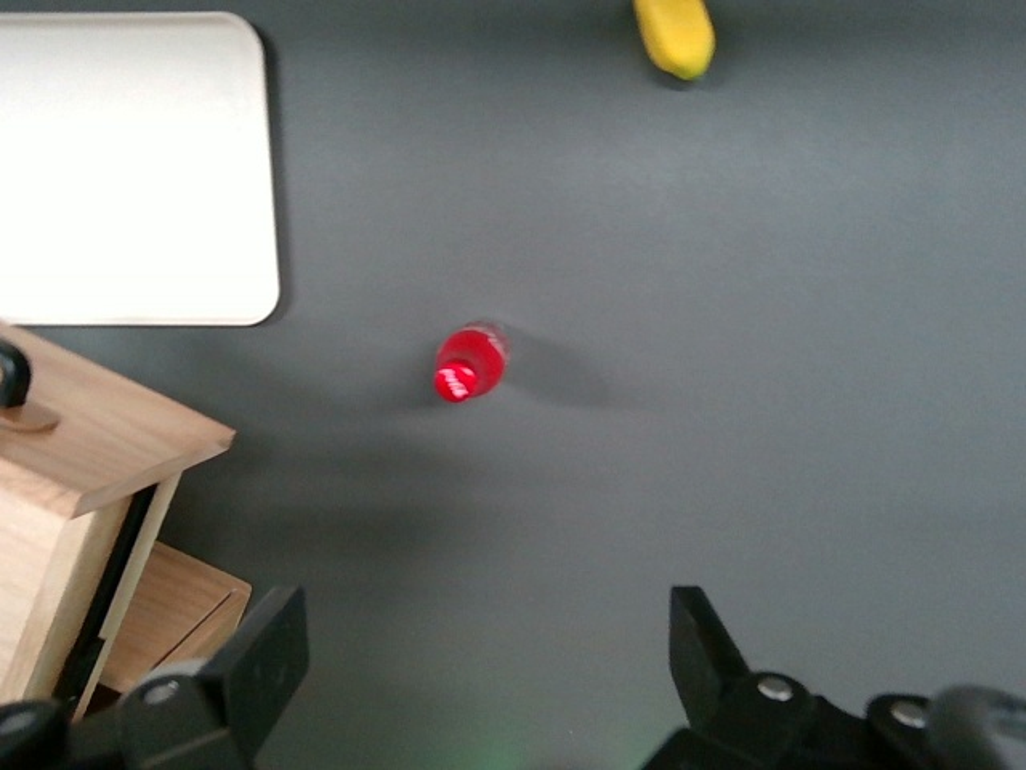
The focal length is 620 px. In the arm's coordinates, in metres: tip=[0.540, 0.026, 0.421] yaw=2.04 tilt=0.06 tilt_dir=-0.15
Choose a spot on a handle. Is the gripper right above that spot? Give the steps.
Handle: at (16, 372)
Spot straight below the gripper: (527, 361)
Offset right in the image ≈ -0.269 m
Offset up in the image ≈ 0.035 m
Image right, in the arm's axes = (cos(yaw), sin(yaw)) = (cos(2.04), sin(2.04)) = (-0.452, 0.892)
Image up, in the arm's axes = (-sin(yaw), cos(yaw)) = (-0.892, -0.452)
Move = offset right × image right + offset up × image up = -0.269 × (-0.452, 0.892) + 0.035 × (-0.892, -0.452) = (0.090, -0.256) m
New position = tip + move = (0.540, 0.026) + (0.090, -0.256) = (0.630, -0.230) m
Distance to move = √(0.090² + (-0.256)²) = 0.271 m
Lined up (within 0.02 m)? 0.271 ≥ 0.02, so no
